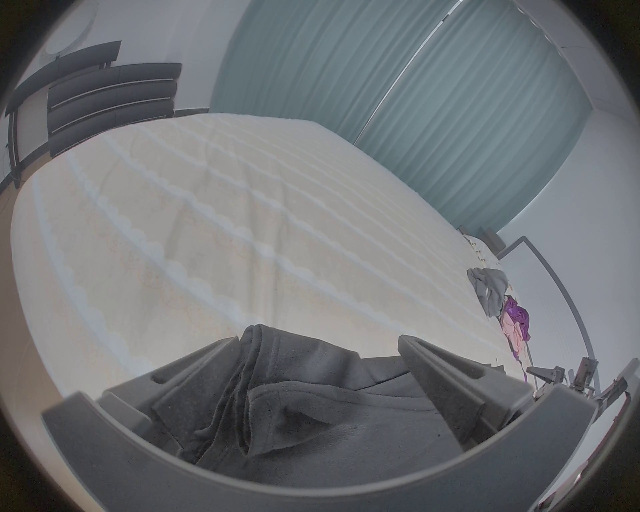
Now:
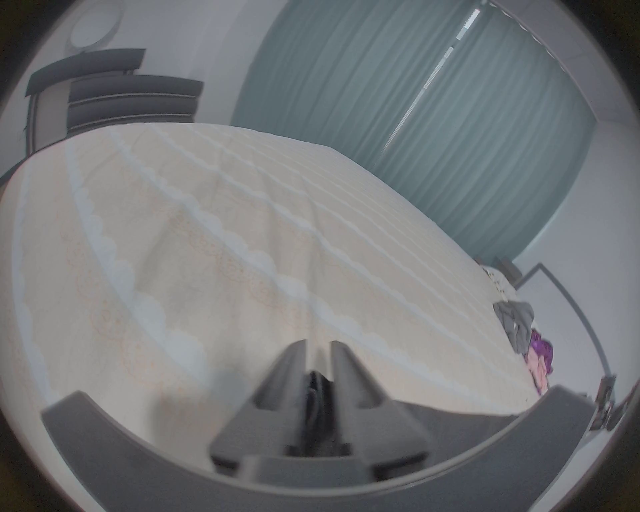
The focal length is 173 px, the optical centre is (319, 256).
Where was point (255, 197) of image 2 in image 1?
[237, 186]
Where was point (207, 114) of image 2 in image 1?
[187, 95]
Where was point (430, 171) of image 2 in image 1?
[415, 143]
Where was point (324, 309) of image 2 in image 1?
[286, 263]
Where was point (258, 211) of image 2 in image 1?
[240, 197]
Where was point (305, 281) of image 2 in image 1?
[274, 245]
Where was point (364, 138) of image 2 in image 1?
[348, 110]
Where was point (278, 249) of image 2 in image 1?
[255, 225]
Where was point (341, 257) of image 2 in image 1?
[304, 228]
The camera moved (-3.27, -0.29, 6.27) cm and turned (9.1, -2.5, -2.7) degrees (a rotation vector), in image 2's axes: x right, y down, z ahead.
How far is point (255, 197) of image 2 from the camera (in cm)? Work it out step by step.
Match in image 1: (237, 186)
Lens distortion: too large to triangulate
Depth by eye ≈ 18.1 cm
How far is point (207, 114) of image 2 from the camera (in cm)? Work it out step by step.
Match in image 1: (187, 95)
Lens distortion: too large to triangulate
Depth by eye ≈ 125.9 cm
